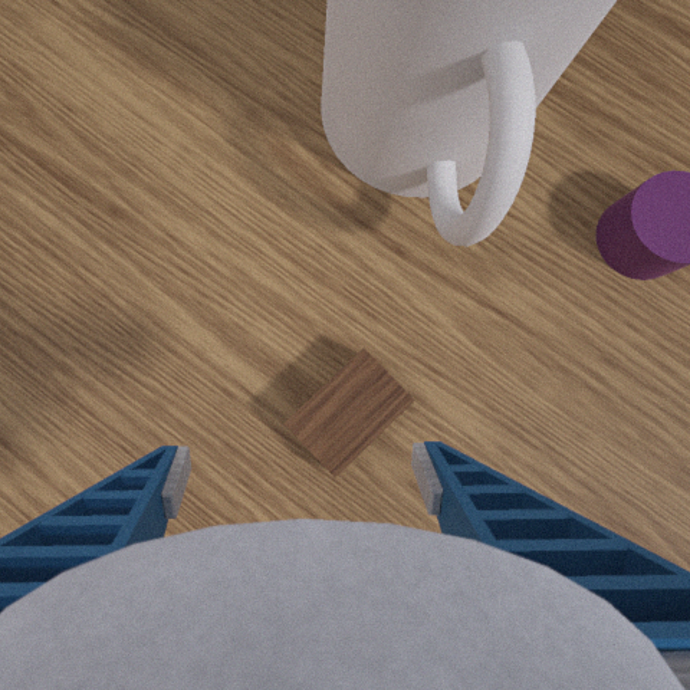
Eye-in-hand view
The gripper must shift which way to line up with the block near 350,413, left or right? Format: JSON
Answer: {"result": "right"}
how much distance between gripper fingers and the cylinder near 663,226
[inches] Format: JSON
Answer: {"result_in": 6}
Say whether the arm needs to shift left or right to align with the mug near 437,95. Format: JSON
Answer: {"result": "right"}
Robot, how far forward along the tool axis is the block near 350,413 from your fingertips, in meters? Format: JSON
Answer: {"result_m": 0.07}
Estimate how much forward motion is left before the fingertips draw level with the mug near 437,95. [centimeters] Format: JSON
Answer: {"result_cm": 7}
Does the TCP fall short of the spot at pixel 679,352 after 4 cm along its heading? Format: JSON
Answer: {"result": true}
